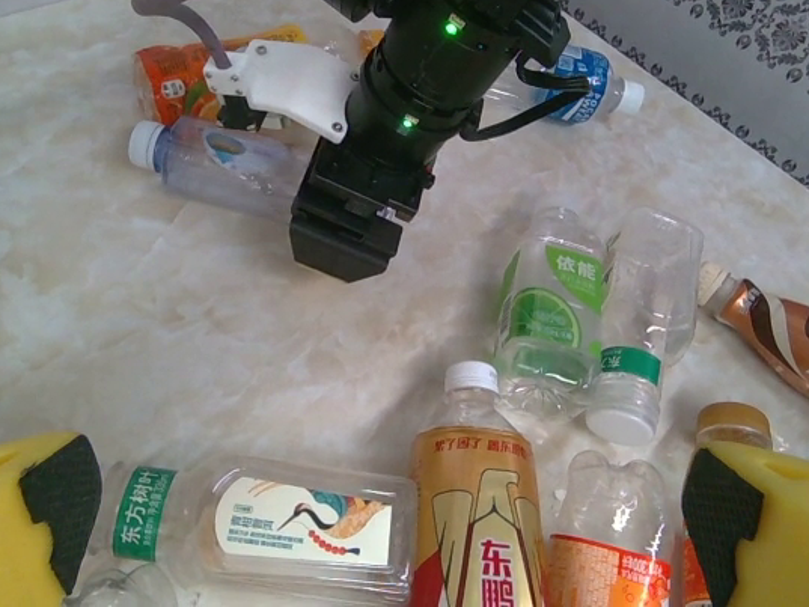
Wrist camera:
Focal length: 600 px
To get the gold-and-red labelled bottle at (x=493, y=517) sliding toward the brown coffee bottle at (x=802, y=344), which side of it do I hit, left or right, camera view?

left

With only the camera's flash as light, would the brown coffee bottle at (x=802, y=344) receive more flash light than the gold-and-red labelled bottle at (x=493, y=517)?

no

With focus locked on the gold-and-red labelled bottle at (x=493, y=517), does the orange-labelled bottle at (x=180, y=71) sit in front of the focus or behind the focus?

behind the focus

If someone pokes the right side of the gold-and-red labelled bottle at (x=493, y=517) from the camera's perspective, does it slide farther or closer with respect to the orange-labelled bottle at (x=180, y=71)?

closer

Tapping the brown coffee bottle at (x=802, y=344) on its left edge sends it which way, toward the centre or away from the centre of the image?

away from the centre

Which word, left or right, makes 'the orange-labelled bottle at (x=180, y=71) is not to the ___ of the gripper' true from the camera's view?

right

